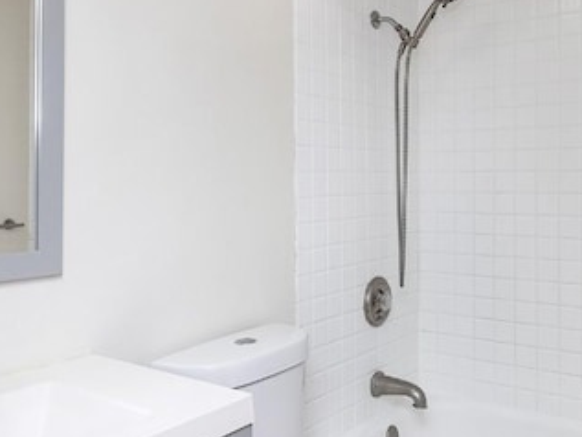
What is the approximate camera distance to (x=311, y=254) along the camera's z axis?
2.15 meters

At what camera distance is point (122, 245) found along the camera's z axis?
1.55 metres

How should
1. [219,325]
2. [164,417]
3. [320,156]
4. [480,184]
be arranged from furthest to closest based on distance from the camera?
[480,184] → [320,156] → [219,325] → [164,417]

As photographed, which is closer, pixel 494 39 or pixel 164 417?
pixel 164 417

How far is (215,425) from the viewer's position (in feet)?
3.70

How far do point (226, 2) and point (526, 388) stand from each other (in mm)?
1803

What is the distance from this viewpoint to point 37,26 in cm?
136

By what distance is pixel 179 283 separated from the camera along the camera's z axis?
5.58ft

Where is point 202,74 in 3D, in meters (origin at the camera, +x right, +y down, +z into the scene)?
(-0.23, -0.39, 1.75)

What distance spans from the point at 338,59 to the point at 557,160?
35.9 inches

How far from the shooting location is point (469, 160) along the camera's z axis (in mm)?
2622

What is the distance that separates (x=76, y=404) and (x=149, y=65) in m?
0.81

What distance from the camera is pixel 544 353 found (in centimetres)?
247

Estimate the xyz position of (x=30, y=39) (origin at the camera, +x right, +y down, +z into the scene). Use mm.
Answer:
(-540, -372, 1363)

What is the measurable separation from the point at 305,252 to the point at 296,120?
16.8 inches

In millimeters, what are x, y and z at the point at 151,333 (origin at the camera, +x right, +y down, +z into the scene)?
(-340, 279, 1627)

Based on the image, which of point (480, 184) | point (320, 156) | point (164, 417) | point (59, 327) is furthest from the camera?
point (480, 184)

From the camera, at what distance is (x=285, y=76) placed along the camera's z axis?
2041 mm

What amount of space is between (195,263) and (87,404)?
0.58m

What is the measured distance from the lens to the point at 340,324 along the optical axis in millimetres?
2288

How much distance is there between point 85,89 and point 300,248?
901 millimetres

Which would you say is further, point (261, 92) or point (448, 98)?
point (448, 98)
